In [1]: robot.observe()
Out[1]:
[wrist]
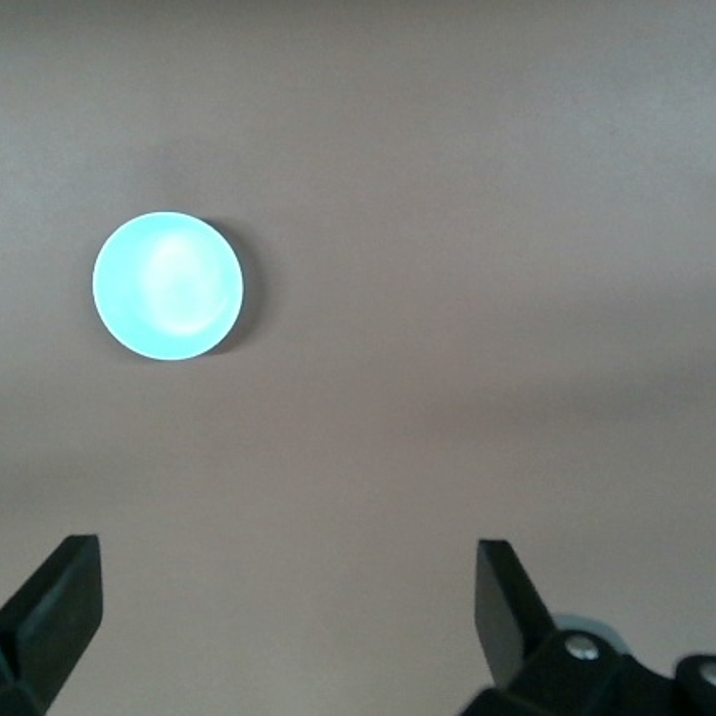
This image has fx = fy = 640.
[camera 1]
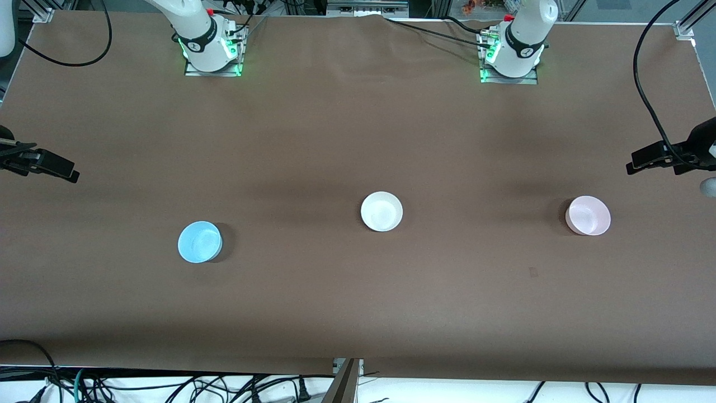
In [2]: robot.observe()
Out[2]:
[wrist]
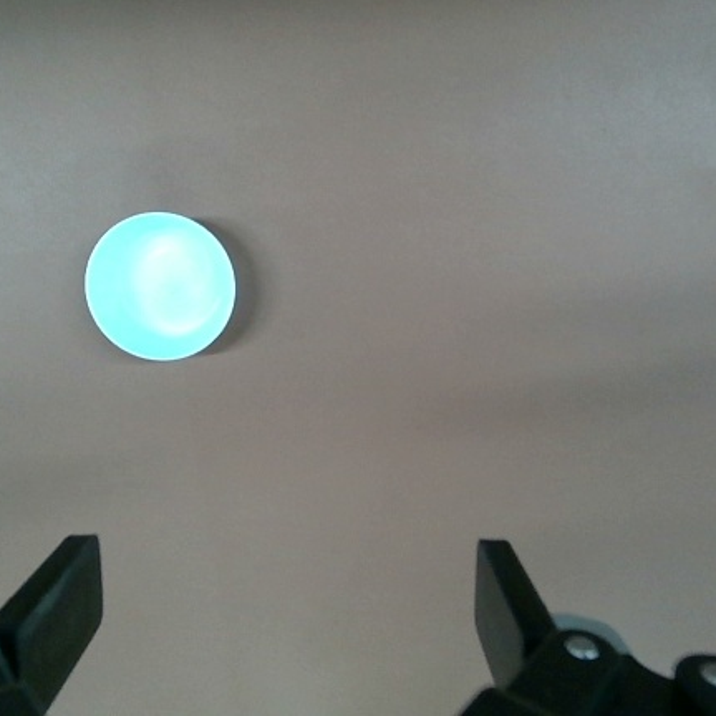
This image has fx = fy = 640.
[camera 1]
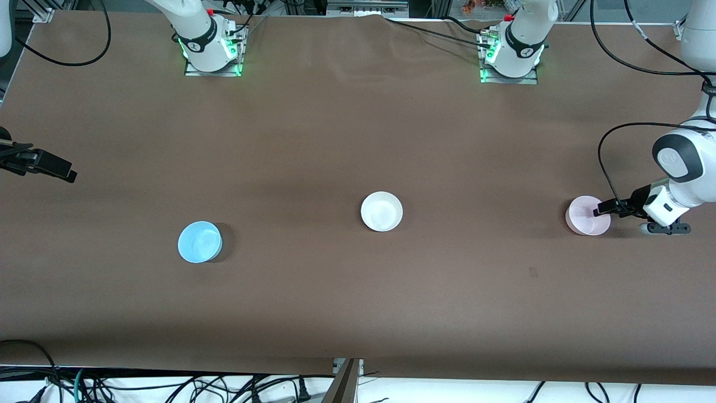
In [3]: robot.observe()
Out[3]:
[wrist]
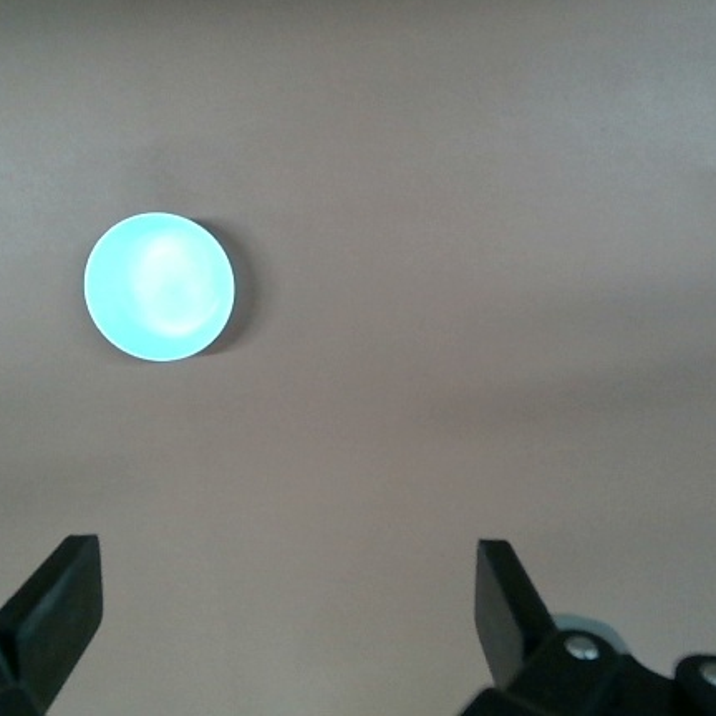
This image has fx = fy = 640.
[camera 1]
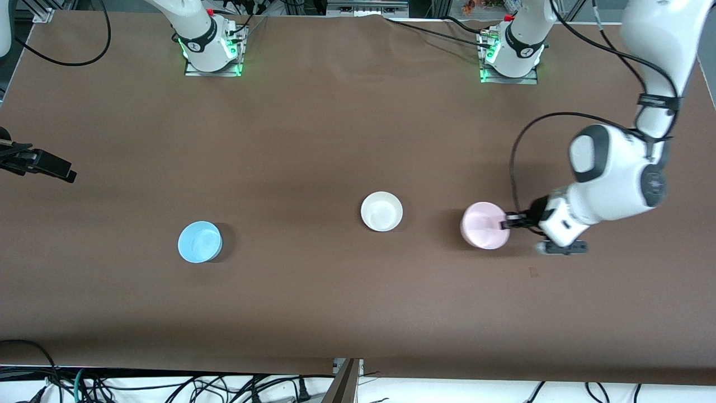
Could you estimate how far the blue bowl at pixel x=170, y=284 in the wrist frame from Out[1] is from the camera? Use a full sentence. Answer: The blue bowl at pixel x=170, y=284 in the wrist frame from Out[1] has a depth from the camera of 0.552 m.
